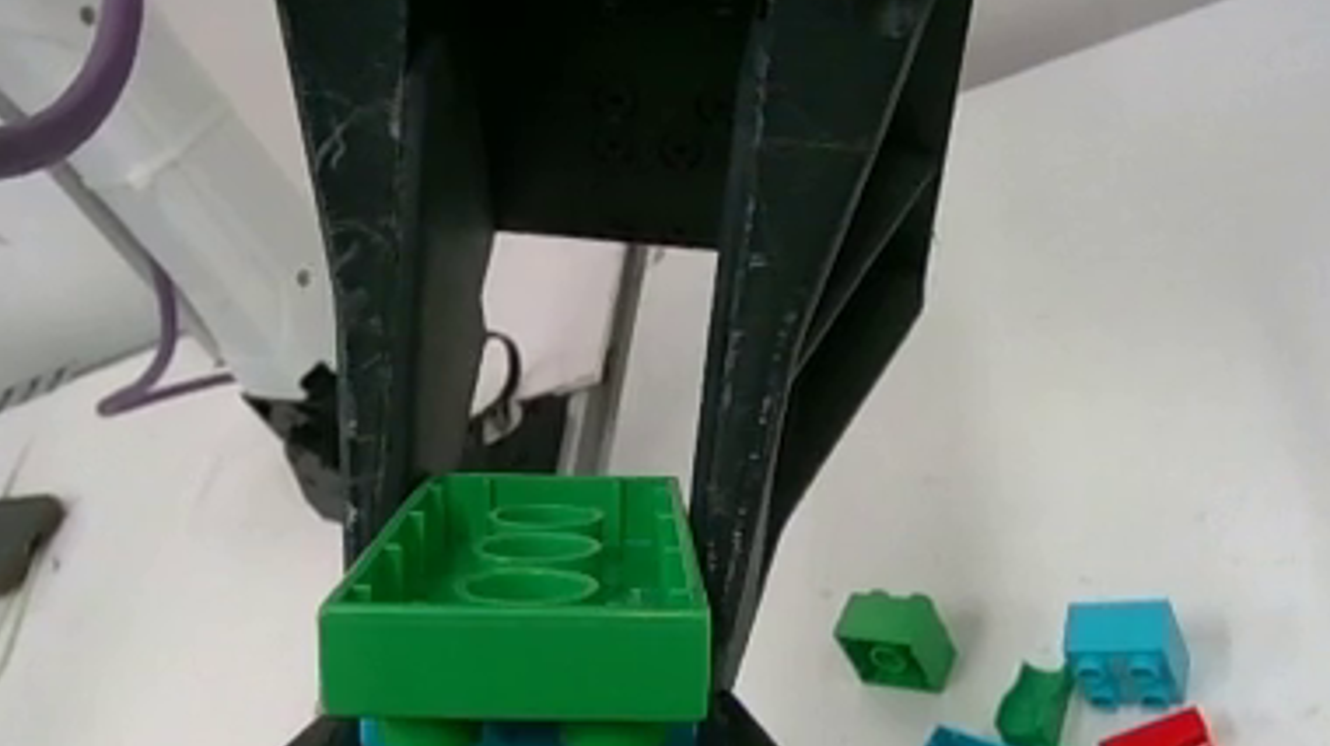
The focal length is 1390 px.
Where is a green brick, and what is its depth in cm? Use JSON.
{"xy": [586, 558], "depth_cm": 13.7}
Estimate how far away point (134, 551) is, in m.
0.861
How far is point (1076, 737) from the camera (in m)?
0.451
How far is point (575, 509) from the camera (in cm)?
15.7
